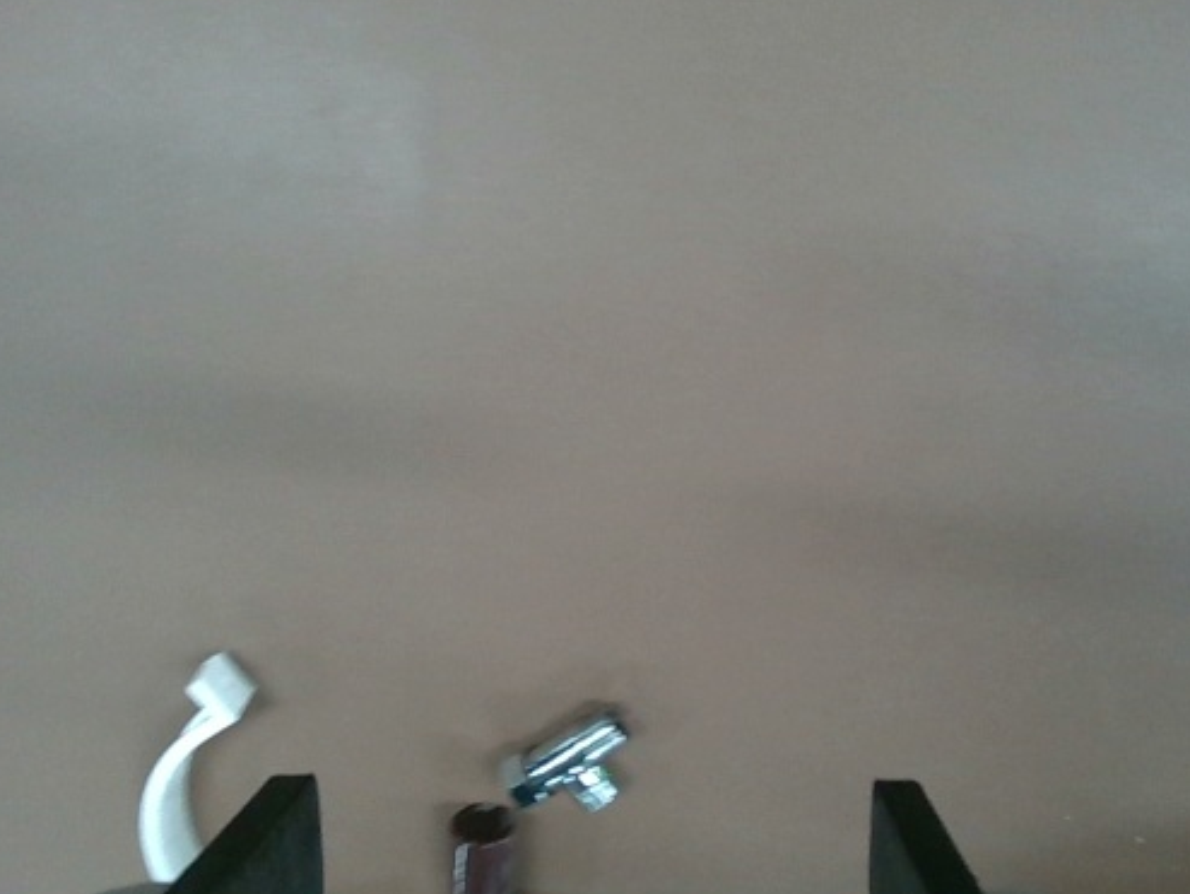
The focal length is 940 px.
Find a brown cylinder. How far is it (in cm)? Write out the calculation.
Pixel: (482, 827)
Edges: (451, 875), (511, 875)
Size in pixels = 511 - 451 = 60 px
Actual size: about 2.8 cm
Distance = focal length * actual size / size in pixels = 940 * 2.8 / 60 = 43.9 cm
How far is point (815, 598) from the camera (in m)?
0.41
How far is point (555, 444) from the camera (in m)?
0.39
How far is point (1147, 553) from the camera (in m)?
0.39
